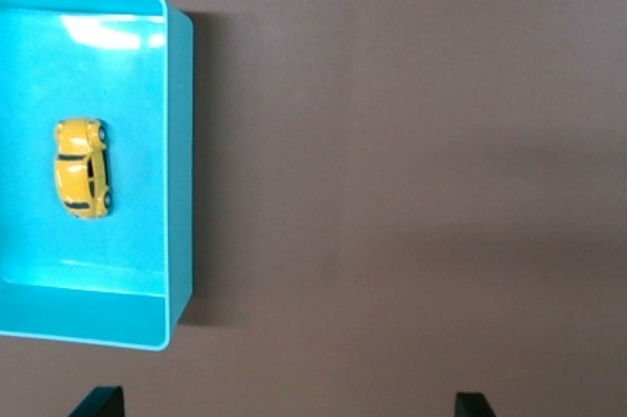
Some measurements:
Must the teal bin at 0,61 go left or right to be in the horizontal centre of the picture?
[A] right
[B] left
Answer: [A] right
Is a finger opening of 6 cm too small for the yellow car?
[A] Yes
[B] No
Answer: [B] No
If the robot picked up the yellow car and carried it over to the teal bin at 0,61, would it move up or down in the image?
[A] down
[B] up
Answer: [B] up
